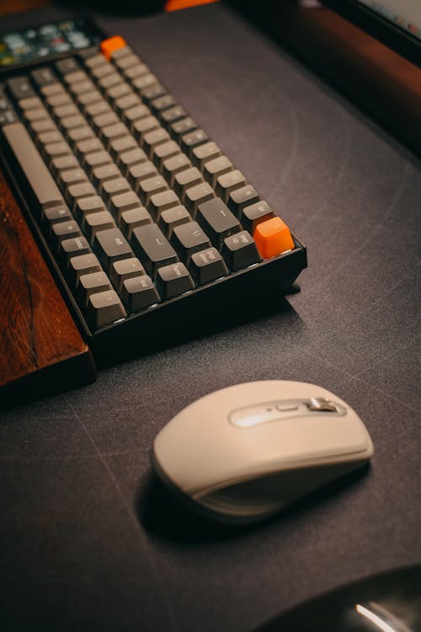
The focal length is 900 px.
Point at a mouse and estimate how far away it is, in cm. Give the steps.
Pixel: (258, 447)
Endpoints: (155, 468), (364, 427)
Size in pixels = sqrt((364 - 155)^2 + (468 - 427)^2) = 213 px
Actual size: about 8.4 cm
Distance = focal length * actual size / size in pixels = 900 * 8.4 / 213 = 35.5 cm
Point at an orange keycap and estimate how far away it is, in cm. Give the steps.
Pixel: (273, 238)
Endpoints: (269, 258), (274, 217)
Size in pixels = sqrt((274 - 269)^2 + (258 - 217)^2) = 41 px
Actual size: about 1.9 cm
Distance = focal length * actual size / size in pixels = 900 * 1.9 / 41 = 41.7 cm
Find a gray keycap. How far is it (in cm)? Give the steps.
Pixel: (152, 248)
Endpoints: (138, 227), (164, 265)
Size in pixels = sqrt((164 - 138)^2 + (265 - 227)^2) = 46 px
Actual size: about 2.2 cm
Distance = focal length * actual size / size in pixels = 900 * 2.2 / 46 = 43.0 cm
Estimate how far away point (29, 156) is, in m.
0.488
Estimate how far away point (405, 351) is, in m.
0.421
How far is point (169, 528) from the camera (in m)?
0.368
